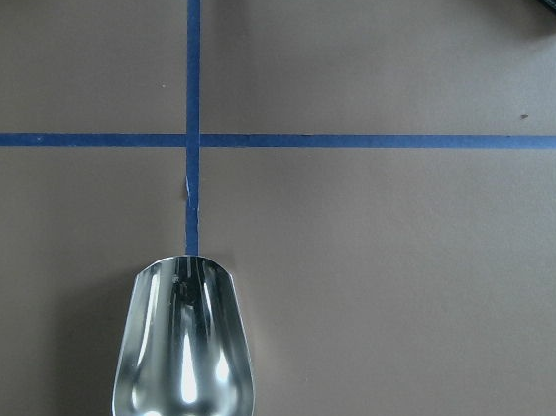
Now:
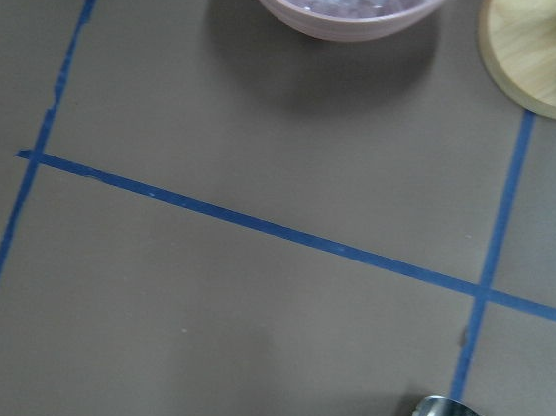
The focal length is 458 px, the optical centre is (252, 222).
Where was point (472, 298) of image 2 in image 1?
[184, 148]
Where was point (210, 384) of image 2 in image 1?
out of view
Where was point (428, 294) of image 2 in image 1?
[139, 158]
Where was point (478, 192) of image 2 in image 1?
[161, 38]
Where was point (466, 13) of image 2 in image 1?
out of view
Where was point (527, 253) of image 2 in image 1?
[226, 86]
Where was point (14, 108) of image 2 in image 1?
out of view
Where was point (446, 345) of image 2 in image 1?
[170, 203]
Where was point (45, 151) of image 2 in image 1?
out of view
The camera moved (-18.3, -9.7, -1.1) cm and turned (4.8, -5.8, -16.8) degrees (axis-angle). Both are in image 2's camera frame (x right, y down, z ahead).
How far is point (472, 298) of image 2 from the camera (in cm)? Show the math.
In image 1: (184, 148)
Lens distortion: small
Without the rotation = (184, 148) rotated by (-4.8, 5.8, 16.8) degrees = (249, 177)
Disparity in x = 249 - 472 = -223 px
Pixels from centre = 249 - 252 = -3 px
Depth = (focal length * move right - pixels from centre * move ahead) / disparity = (458 * (-18.3) - (-3) * (-1.1)) / (-223) = (-8381.4 - 3.3) / (-223) = -8384.7 / (-223) = 37.6 cm
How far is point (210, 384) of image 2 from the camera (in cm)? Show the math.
In image 1: out of view, so can't triangulate
Depth by eye ~ 38.3 cm
